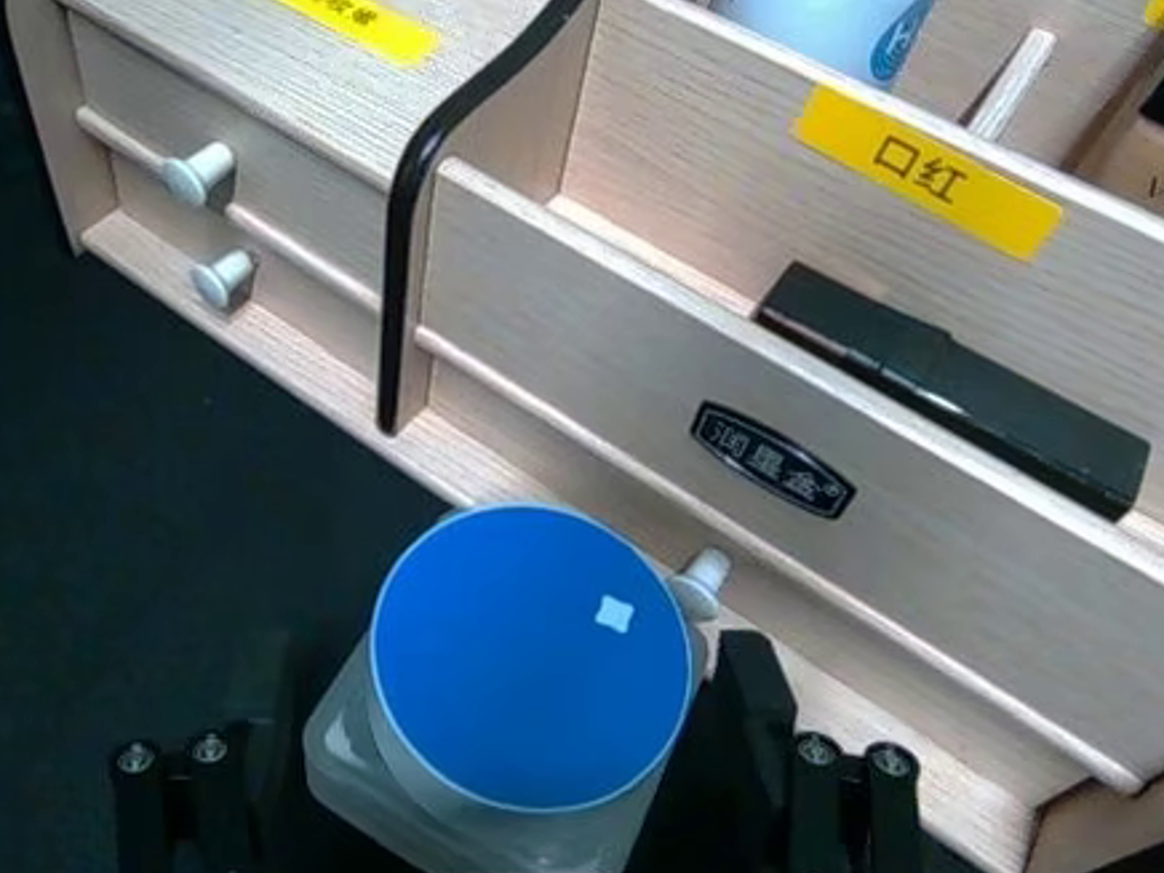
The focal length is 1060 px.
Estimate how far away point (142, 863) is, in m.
0.12
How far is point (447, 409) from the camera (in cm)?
25.6
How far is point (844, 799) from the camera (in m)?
0.13
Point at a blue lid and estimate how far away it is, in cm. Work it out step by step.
Location: (529, 639)
Edges: (425, 538), (636, 779)
Size in the image = sqrt((636 - 425)**2 + (779 - 538)**2) = 320 px
Real size ~ 5.3 cm
Depth = focal length * real size / size in the image = 1060 * 5.3 / 320 = 17.6 cm
